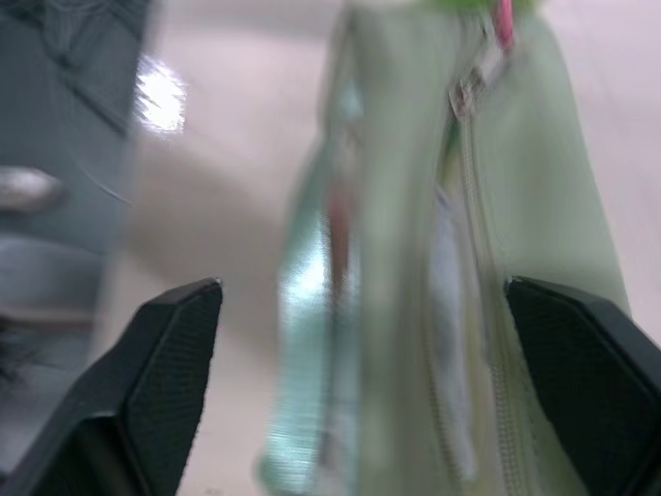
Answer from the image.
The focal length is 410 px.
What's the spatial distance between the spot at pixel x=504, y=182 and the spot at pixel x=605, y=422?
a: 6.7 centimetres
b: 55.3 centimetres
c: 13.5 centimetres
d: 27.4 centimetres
a
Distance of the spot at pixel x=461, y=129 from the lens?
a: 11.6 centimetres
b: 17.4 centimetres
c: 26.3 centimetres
a
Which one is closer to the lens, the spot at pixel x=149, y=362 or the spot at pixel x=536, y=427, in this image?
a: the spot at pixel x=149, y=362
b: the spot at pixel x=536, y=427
a
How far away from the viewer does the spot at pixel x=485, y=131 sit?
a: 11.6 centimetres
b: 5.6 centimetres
a
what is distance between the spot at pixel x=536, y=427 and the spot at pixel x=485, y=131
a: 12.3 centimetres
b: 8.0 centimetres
b
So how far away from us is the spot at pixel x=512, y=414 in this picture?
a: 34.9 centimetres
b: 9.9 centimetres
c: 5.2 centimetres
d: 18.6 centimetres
b
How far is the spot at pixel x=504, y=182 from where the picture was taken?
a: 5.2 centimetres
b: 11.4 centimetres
b
